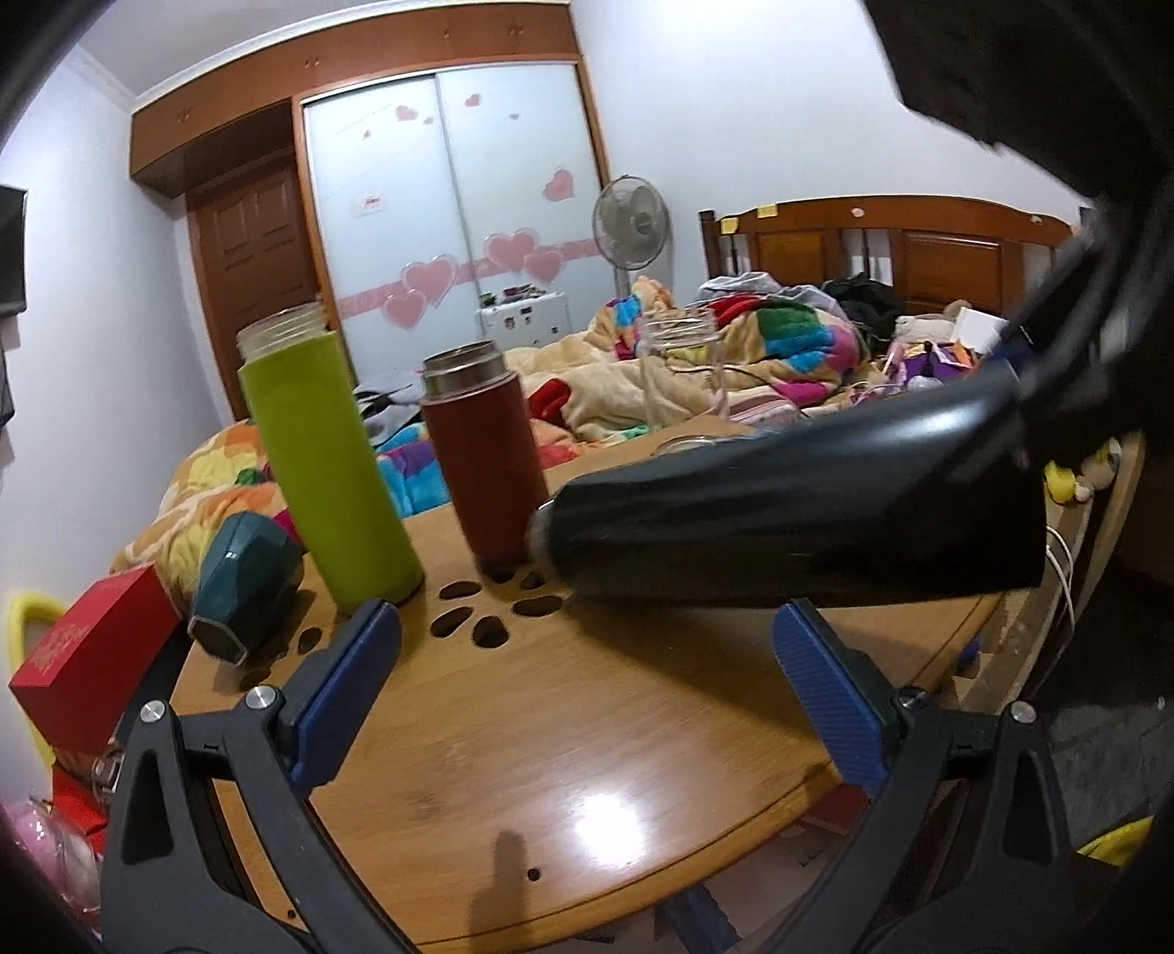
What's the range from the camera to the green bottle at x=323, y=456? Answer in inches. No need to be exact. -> 8 inches
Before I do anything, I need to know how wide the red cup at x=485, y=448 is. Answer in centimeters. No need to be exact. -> 6 centimeters
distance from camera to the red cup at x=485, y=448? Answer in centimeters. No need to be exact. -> 24 centimeters
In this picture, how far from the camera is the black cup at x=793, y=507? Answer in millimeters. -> 125 millimeters
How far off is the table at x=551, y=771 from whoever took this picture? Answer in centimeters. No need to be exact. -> 14 centimeters
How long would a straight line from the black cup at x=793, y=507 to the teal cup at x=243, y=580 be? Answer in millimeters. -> 291 millimeters
